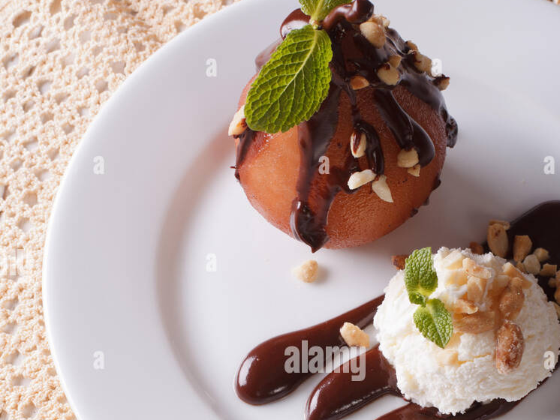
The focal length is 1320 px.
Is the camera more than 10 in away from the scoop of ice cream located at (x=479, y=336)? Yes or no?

Yes.

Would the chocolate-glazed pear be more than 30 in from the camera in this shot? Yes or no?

No.

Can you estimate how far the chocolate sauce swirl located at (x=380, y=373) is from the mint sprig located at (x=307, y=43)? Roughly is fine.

5 in.

